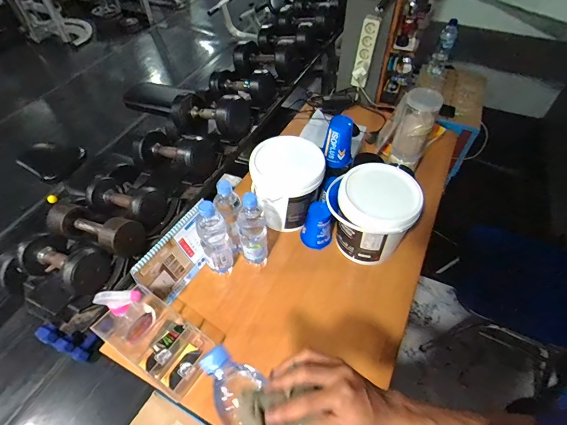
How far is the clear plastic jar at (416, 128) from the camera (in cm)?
96.9
